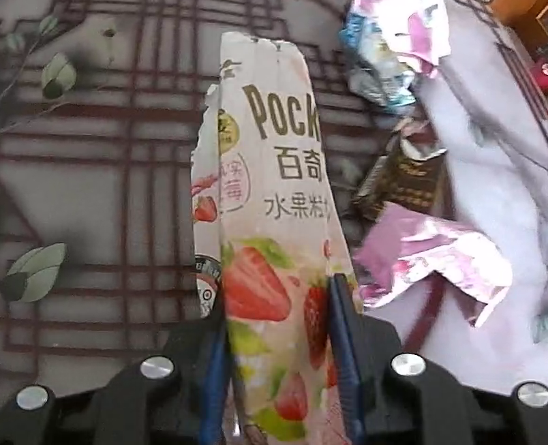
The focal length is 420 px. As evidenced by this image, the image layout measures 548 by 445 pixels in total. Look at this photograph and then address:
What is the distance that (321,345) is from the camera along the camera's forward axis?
11.3 cm

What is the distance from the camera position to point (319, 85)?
309mm

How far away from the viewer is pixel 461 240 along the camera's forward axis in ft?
0.76

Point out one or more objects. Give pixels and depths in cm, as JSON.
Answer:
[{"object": "pink foil wrapper", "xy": [431, 266], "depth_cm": 24.3}, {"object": "flattened Pocky strawberry box", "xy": [268, 232], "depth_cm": 11.4}, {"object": "small dark carton", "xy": [401, 180], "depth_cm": 27.0}, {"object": "crumpled pink-and-blue bag", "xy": [390, 34], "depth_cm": 31.8}, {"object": "patterned table", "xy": [84, 82], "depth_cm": 24.8}]

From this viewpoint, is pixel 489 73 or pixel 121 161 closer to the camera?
pixel 121 161

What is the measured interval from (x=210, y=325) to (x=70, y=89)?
0.21m

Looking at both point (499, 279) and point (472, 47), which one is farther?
point (472, 47)

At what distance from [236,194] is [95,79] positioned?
19.7cm

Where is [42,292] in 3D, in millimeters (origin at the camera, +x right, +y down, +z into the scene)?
(-118, 38, 191)

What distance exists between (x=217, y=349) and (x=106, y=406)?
31mm

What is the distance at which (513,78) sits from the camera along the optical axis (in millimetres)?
425

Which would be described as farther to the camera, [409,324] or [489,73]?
[489,73]

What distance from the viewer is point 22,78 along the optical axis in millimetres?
234

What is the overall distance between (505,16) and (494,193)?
100.85 inches

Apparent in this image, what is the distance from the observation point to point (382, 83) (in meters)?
0.29

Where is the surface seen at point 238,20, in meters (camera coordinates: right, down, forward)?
(-0.030, -0.165, 0.315)

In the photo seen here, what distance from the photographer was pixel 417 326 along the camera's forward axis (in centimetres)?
24.8

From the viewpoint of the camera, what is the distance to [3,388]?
164 mm
